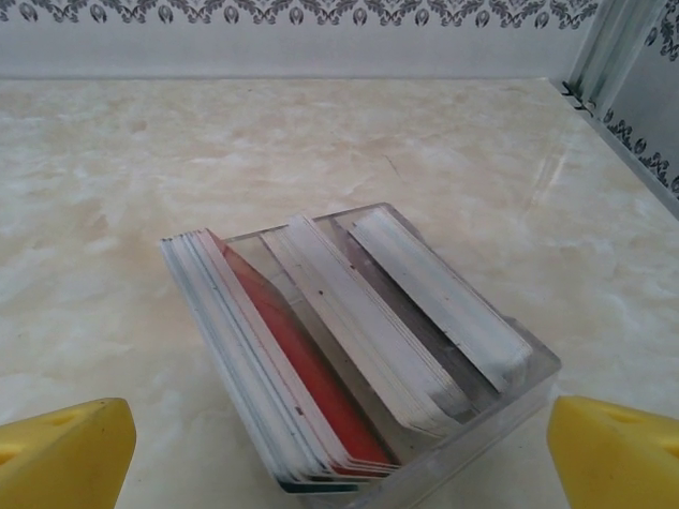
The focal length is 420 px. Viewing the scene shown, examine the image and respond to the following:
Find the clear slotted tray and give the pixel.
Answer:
(525,386)

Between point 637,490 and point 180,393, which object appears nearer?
point 637,490

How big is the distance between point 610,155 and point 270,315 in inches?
12.76

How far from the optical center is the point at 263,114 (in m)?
0.35

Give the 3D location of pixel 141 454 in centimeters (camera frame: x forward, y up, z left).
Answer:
(16.3, -7.9, 7.8)

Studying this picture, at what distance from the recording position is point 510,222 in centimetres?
26.8

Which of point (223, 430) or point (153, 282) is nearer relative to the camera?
point (223, 430)

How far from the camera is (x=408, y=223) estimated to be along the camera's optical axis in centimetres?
18.9

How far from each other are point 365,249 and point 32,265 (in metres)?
0.19

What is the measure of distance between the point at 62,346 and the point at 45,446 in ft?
0.49

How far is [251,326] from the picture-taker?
11.4 centimetres

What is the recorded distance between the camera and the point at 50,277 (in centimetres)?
22.3

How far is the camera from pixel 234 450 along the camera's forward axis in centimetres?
16.6

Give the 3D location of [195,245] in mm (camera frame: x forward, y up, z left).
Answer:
(133, 3, 45)

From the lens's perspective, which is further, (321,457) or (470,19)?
(470,19)

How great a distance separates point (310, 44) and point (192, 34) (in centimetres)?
11.2

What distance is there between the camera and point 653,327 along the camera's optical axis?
0.21 metres

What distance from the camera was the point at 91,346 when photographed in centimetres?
19.5
